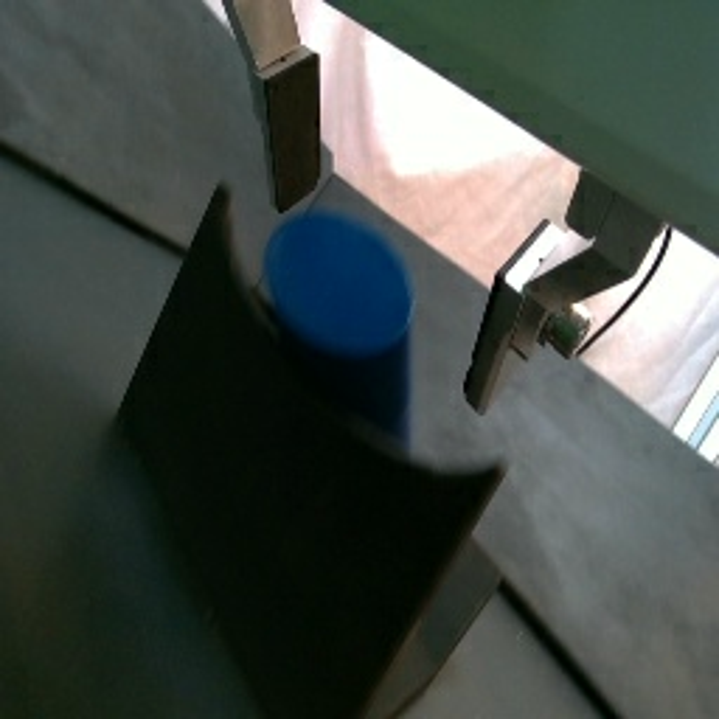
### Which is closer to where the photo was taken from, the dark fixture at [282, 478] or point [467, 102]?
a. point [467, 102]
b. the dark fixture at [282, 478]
b

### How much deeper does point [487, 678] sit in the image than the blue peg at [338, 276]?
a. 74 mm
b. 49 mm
a

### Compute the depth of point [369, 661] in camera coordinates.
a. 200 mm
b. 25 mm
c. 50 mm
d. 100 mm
d

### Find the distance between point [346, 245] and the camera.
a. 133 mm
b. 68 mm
a

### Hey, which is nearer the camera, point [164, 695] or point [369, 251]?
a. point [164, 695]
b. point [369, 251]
a

